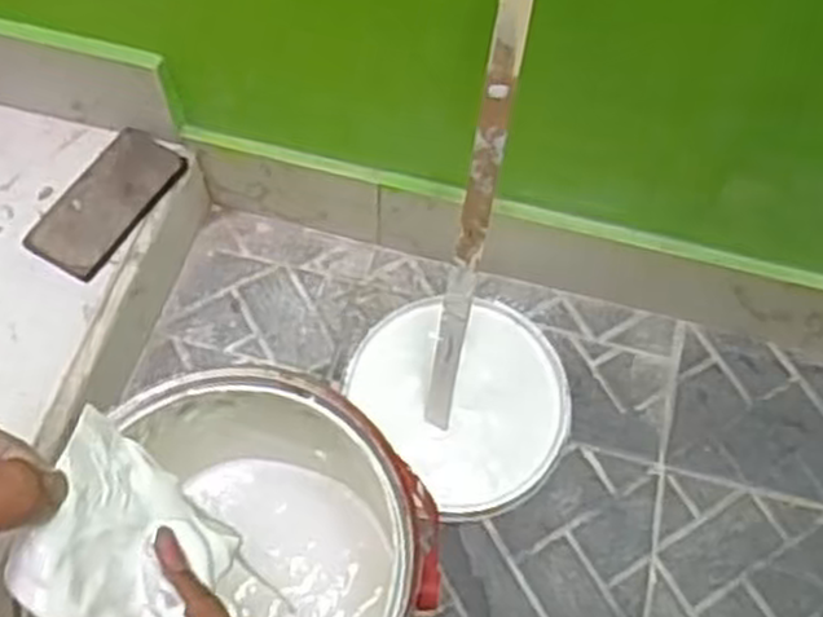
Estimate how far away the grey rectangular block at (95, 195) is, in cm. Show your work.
Edge pixels: (159, 142), (52, 264)
Physical span ≈ 11.5 cm
Span in pixels = √((159 − 52)² + (264 − 142)²) = 162 px
Focal length ≈ 970 px
Distance from the camera = focal length × physical span / span in pixels = 970 × 11.5 / 162 = 68.9 cm
